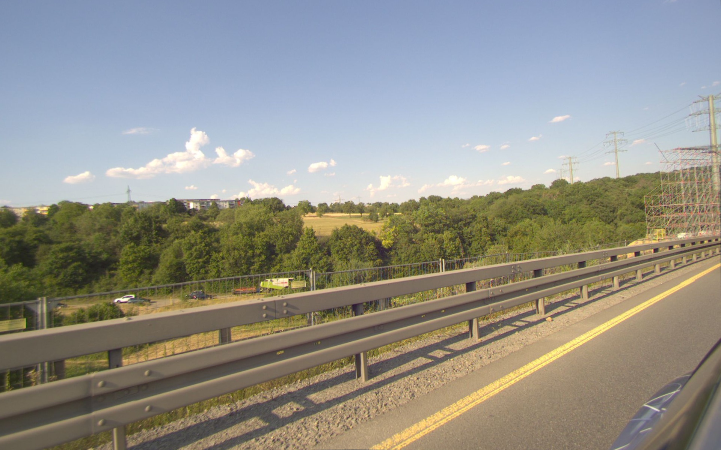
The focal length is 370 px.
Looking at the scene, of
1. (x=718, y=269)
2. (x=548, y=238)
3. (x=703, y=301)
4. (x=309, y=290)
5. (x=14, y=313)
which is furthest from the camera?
(x=548, y=238)

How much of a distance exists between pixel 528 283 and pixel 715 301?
4642 millimetres

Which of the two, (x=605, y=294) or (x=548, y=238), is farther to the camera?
(x=548, y=238)

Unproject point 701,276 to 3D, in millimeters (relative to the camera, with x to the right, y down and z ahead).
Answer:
(9269, 1448, 9996)

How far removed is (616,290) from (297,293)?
5192 cm

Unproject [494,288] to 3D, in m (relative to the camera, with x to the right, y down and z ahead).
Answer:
(3.79, 1.78, 10.19)

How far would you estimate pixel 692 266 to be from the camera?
40.2 feet

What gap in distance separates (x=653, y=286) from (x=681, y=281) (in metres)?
1.34

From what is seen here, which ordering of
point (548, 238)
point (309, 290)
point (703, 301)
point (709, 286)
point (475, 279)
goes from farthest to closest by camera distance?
1. point (548, 238)
2. point (475, 279)
3. point (309, 290)
4. point (709, 286)
5. point (703, 301)

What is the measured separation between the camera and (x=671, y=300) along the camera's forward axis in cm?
696

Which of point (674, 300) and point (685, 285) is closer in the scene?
point (674, 300)

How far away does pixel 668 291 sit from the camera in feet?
26.1

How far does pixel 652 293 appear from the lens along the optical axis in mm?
7629

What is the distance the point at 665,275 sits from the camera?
33.4 ft

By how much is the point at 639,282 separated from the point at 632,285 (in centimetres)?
58

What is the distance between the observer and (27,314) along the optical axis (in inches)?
1037

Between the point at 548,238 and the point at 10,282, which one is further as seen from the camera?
the point at 548,238

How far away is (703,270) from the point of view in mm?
11085

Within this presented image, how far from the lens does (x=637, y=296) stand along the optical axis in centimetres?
737

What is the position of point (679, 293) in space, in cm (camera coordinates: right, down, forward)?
(669, 144, 770)

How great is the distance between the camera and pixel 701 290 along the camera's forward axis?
795cm

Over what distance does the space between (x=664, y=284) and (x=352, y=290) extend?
49179 mm

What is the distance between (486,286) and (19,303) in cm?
3132
